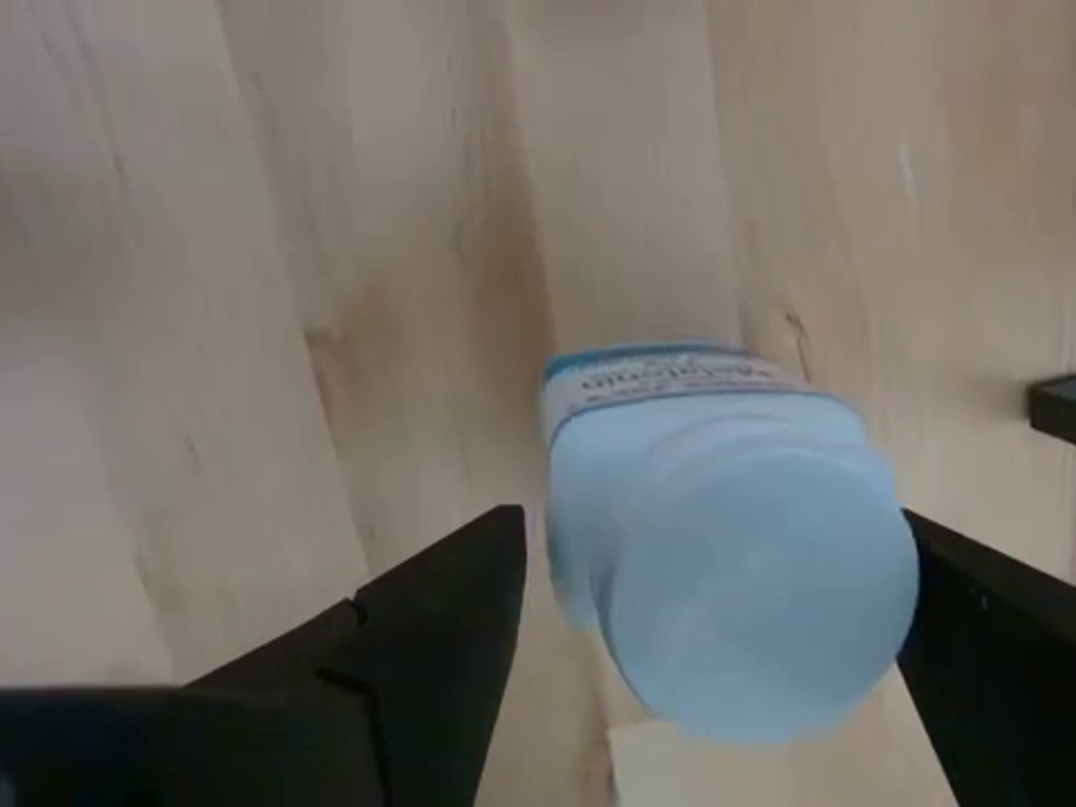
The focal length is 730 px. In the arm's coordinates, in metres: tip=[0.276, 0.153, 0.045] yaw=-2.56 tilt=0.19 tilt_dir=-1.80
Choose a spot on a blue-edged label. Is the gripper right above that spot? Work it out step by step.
Blue-edged label: at (595, 379)
Where the gripper would land: (707, 531)
Error right in the picture ≈ -0.015 m
Error up in the picture ≈ 0.018 m
Picture right, in the arm's axes = (cos(yaw), sin(yaw)) = (cos(-2.56), sin(-2.56)) = (-0.836, -0.549)
Picture up, in the arm's axes = (-sin(yaw), cos(yaw)) = (0.549, -0.836)
Move = error right · picture right + error up · picture up = -0.015 · (-0.836, -0.549) + 0.018 · (0.549, -0.836) = (0.022, -0.007) m
Goal = tip + move = (0.276, 0.153) + (0.022, -0.007) = (0.298, 0.146) m
Distance to move = √(0.022² + (-0.007)²) = 0.023 m
Lined up (within 0.02 m)? 0.023 ≥ 0.02, so no
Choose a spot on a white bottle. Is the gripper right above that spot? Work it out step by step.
White bottle: at (736, 550)
Where the gripper would land: (707, 531)
Error right in the picture ≈ -0.002 m
Error up in the picture ≈ 0.006 m (measured in the arm's xy plane; from this camera angle, the point appears below the landing spot)
Picture right, in the arm's axes = (cos(yaw), sin(yaw)) = (cos(-2.56), sin(-2.56)) = (-0.836, -0.549)
Picture up, in the arm's axes = (-sin(yaw), cos(yaw)) = (0.549, -0.836)
Move = error right · picture right + error up · picture up = -0.002 · (-0.836, -0.549) + 0.006 · (0.549, -0.836) = (0.005, -0.004) m
Goal = tip + move = (0.276, 0.153) + (0.005, -0.004) = (0.281, 0.149) m
Distance to move = √(0.005² + (-0.004)²) = 0.006 m
Lined up (within 0.02 m)? 0.006 < 0.02, so yes
